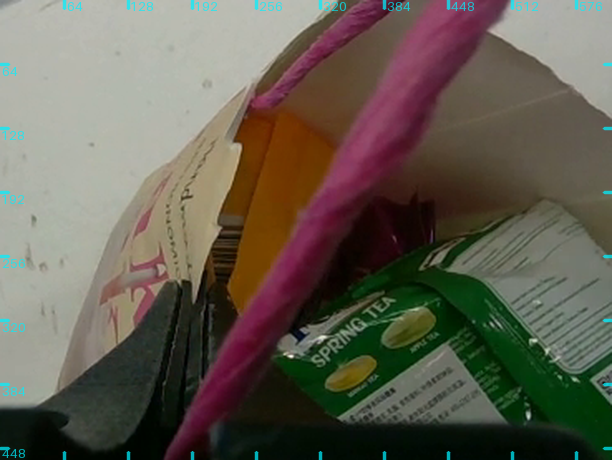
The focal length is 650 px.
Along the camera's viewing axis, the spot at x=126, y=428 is 8 centimetres out.
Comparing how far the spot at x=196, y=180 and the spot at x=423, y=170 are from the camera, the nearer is the spot at x=196, y=180.
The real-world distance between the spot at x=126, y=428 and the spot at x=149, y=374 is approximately 2 centimetres.
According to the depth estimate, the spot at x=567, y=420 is 20 centimetres from the camera.
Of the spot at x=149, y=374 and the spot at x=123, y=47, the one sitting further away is the spot at x=123, y=47.
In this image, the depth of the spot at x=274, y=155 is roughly 26 centimetres.
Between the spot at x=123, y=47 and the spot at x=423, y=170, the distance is 32 centimetres.
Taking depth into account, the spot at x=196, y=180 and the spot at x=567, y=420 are 13 centimetres apart.
